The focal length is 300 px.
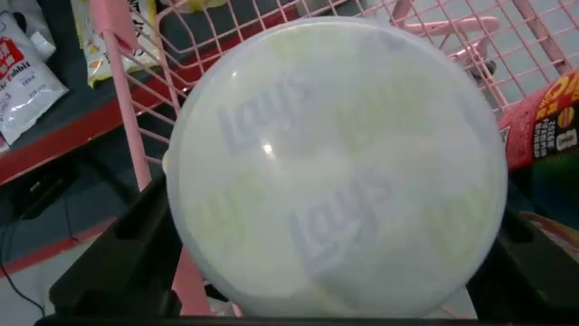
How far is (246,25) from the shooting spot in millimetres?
398

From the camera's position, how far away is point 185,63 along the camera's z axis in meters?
0.428

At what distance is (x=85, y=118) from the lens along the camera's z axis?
18.19 inches

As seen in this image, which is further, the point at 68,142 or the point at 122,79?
the point at 68,142

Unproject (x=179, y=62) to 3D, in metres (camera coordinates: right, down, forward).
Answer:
(-0.153, -0.148, 0.426)

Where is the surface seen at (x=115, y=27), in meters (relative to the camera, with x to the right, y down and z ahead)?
(-0.114, -0.092, 0.197)

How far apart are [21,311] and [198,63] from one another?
113.9 cm

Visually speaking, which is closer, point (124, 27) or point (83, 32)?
point (124, 27)

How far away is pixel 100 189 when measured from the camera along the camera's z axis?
91.1 centimetres

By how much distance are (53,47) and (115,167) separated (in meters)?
0.502

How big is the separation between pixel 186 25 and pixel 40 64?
239 mm

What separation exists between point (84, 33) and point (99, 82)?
0.073 meters

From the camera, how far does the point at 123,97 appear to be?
0.180 metres

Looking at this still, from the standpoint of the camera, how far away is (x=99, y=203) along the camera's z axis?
913 millimetres

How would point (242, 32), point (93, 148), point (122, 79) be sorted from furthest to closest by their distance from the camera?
point (93, 148) → point (242, 32) → point (122, 79)

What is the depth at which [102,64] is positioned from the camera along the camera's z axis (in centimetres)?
43.4

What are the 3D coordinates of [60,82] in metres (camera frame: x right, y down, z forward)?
(-0.351, -0.128, 0.460)

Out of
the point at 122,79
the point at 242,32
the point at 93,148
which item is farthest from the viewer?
the point at 93,148

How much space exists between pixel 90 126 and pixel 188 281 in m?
0.427

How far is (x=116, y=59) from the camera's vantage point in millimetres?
190

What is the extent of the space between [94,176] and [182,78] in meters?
0.671

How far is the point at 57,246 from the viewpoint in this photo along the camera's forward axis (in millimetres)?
962

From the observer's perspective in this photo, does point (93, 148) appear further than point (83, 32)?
Yes
